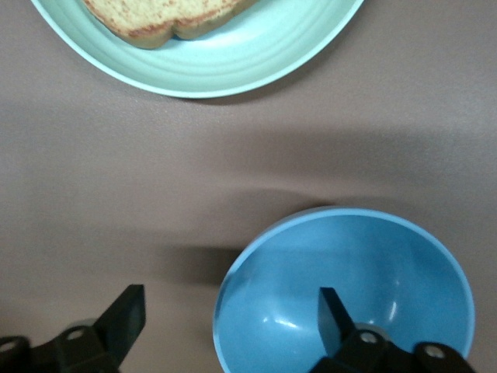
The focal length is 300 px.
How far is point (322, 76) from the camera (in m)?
0.183
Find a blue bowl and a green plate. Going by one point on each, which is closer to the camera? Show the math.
Blue bowl: at (365, 271), depth: about 20.1 cm
Green plate: at (257, 63), depth: about 17.0 cm
Depths: 17.0 < 20.1
Closer: green plate
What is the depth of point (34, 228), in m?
0.211
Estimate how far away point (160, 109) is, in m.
0.191
